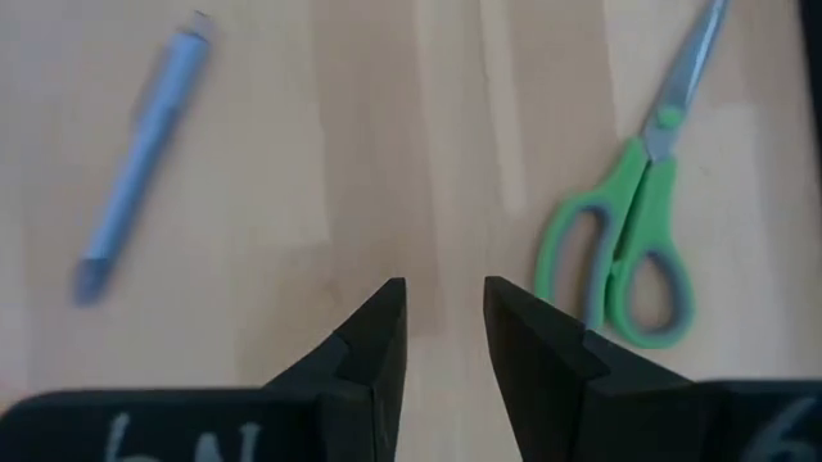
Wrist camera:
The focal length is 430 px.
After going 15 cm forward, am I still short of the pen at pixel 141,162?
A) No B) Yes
A
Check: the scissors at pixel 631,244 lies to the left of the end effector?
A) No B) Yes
A
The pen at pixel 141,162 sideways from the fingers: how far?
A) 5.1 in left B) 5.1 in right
A
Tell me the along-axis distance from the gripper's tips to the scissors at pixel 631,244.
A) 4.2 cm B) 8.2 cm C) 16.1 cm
B
